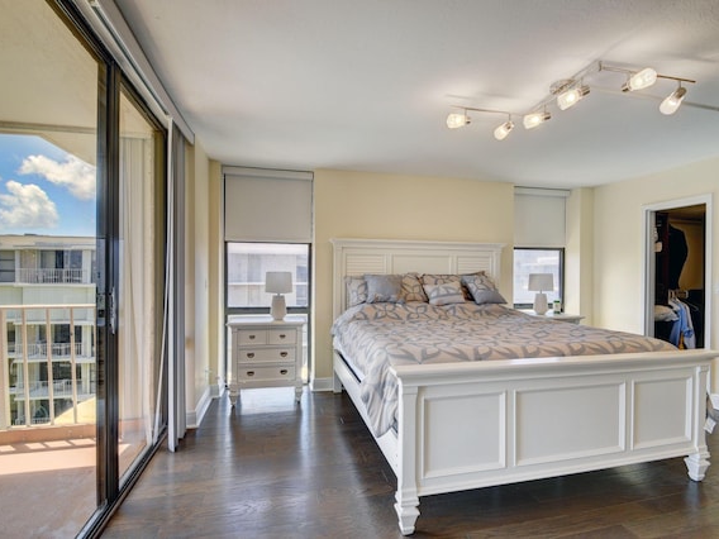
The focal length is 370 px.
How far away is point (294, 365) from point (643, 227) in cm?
405

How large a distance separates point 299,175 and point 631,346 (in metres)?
3.30

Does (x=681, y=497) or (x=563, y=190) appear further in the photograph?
(x=563, y=190)

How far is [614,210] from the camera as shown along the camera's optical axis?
14.2ft

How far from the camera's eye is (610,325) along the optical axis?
442cm

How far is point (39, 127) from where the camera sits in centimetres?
145

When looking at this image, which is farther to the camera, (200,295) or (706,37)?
(200,295)

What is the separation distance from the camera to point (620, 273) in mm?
4254

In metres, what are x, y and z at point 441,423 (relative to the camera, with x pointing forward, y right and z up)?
(1.77, 0.40, -0.75)

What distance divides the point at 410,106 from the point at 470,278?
198 cm

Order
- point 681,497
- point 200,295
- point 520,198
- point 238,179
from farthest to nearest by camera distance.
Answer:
point 520,198
point 238,179
point 200,295
point 681,497

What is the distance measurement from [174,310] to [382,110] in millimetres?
1974

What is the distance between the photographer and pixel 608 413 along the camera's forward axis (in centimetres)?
196

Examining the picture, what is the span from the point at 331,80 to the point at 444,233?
2.48 metres

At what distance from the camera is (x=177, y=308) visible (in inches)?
104

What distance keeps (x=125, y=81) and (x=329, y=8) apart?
47.6 inches

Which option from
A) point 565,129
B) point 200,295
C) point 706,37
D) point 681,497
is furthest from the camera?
point 200,295

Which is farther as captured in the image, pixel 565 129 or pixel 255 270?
pixel 255 270

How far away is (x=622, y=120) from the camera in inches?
101

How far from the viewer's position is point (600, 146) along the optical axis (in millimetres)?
3086

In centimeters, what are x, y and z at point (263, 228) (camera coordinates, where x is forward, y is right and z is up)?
(401, -102, 44)

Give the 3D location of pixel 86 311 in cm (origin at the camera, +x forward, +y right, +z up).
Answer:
(173, -123, -19)

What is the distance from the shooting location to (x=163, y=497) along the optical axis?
203 cm
